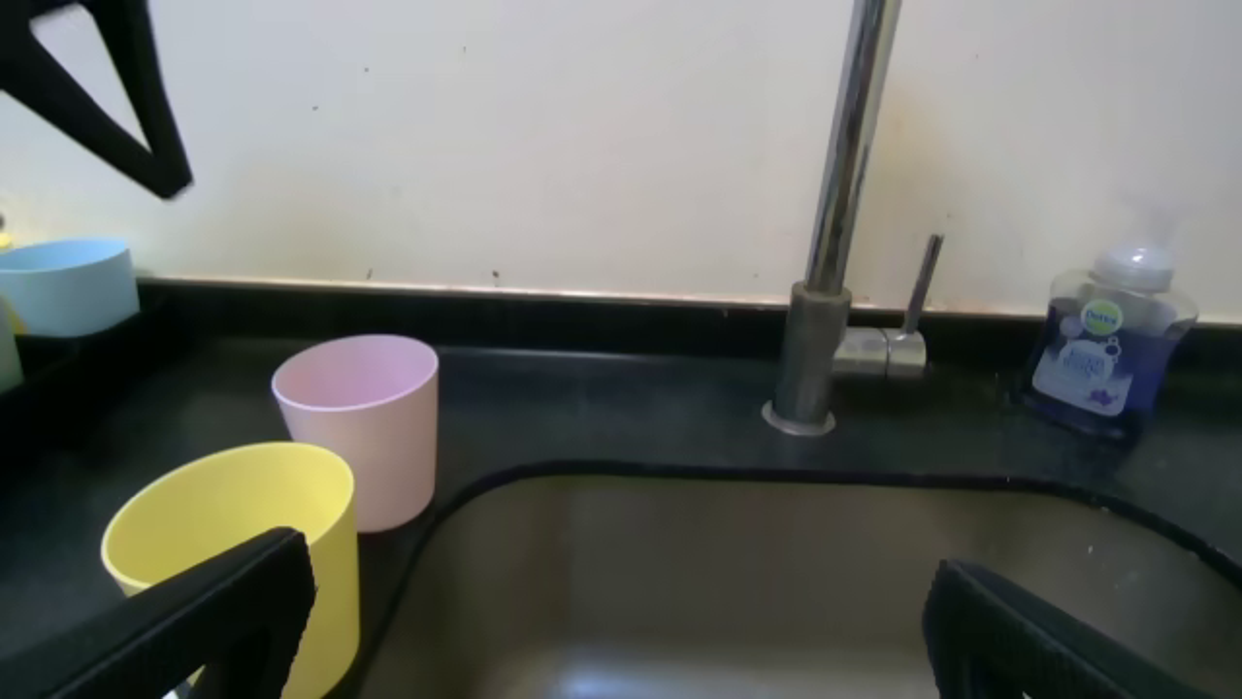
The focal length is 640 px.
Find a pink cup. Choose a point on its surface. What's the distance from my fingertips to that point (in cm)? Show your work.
Where the fingertips would meet: at (619, 551), depth ≈ 9.9 cm
Pink cup: at (352, 387), depth ≈ 33.4 cm
Forward = object depth − fingertip depth = 33.4 − 9.9 = 23.5 cm
Right of the fingertips ≈ -14.0 cm
Down from the fingertips ≈ -1.4 cm
Distance = √(forward² + right² + down²) = √(23.5² + (-14.0)² + (-1.4)²) = 27.4 cm
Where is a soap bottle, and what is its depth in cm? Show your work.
Position in the image: (1118, 323)
Edges: (1068, 423), (1149, 247)
Size in the image = √((1149 − 1068)² + (423 − 247)²) = 194 px
Actual size ≈ 12.3 cm
Distance = focal length × actual size / size in the image = 640 × 12.3 / 194 = 40.6 cm
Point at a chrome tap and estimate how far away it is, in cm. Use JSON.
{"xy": [825, 350], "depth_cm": 39.1}
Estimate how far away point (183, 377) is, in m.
0.461
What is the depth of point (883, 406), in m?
0.450
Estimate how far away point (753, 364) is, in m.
0.497
